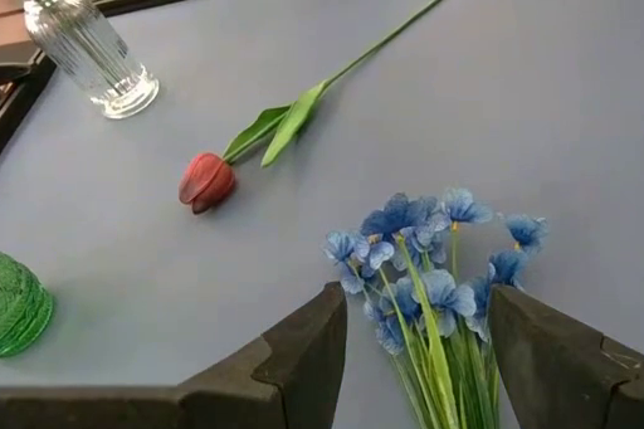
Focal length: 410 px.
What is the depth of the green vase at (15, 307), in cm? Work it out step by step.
Physical size ≈ 6.5 cm
Endpoints: (15, 261), (15, 354)
Apparent size = 354 - 261 = 93 px
Depth = focal length × physical size / apparent size = 410 × 6.5 / 93 = 28.7 cm
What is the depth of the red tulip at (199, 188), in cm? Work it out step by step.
Physical size ≈ 4.3 cm
Endpoints: (185, 203), (226, 162)
Apparent size = √((226 - 185)² + (203 - 162)²) = 58 px
Depth = focal length × physical size / apparent size = 410 × 4.3 / 58 = 30.4 cm
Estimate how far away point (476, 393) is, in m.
0.198
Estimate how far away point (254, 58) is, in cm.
41.6
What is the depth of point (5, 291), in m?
0.263
